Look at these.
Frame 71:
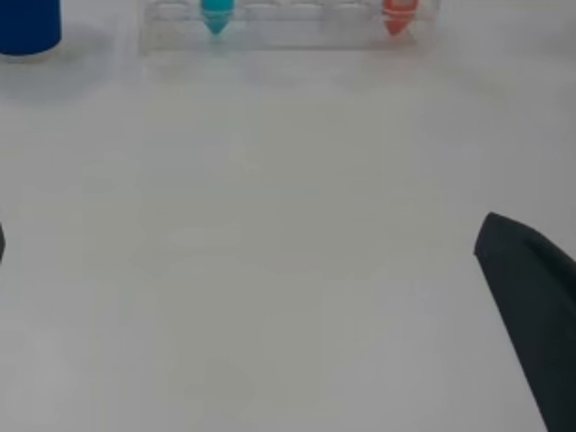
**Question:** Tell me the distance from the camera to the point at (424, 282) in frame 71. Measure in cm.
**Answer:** 32.3

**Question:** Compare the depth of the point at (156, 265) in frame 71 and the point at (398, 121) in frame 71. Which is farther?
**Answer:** point at (398, 121) in frame 71

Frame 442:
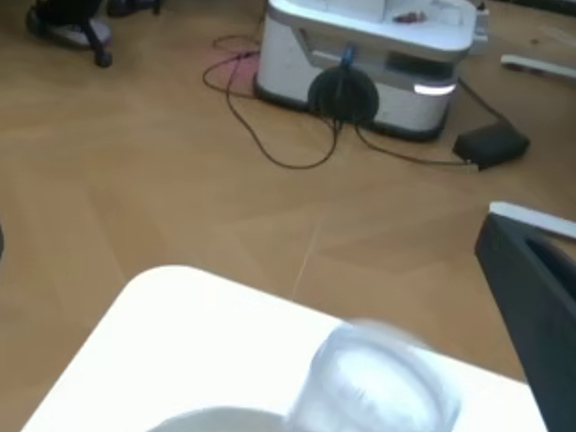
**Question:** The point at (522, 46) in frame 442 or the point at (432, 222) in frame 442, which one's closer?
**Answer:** point at (432, 222) in frame 442

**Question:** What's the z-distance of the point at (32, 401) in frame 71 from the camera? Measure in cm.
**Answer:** 24.1

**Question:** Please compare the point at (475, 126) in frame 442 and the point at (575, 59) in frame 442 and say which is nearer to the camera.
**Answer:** point at (475, 126) in frame 442

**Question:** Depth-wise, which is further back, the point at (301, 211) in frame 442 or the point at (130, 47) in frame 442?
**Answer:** point at (130, 47) in frame 442

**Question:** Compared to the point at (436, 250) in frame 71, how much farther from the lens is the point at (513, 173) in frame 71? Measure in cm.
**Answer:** 6.4

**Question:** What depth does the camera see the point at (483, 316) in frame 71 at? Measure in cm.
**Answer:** 30.9

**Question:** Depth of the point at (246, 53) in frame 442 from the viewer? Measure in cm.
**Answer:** 213.7

